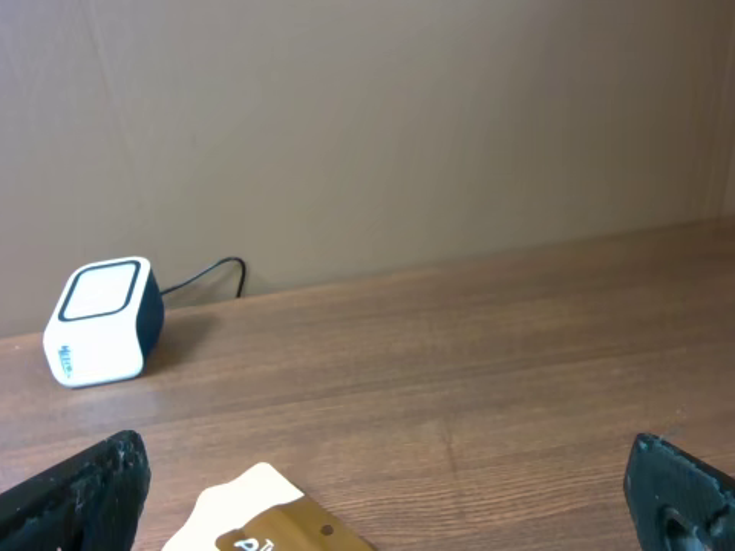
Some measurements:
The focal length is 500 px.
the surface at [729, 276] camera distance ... 50.5 centimeters
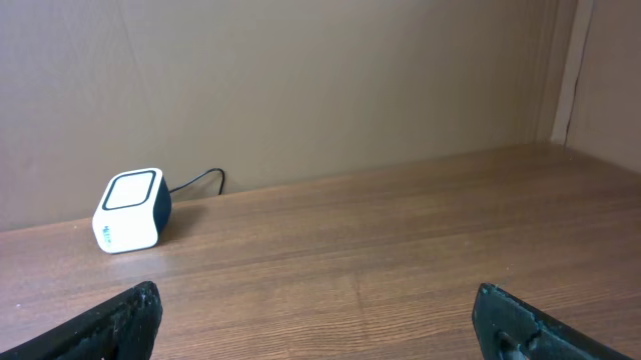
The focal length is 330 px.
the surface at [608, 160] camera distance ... 55.8 centimeters
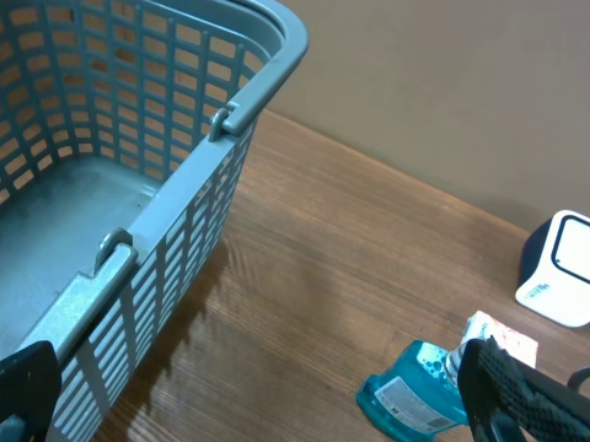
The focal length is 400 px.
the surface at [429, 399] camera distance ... 32.4 centimeters
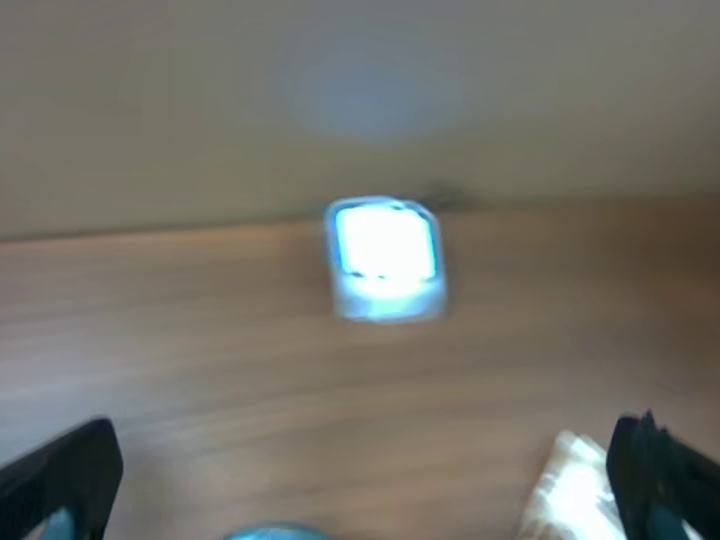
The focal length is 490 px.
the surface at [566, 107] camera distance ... 55.9 centimeters
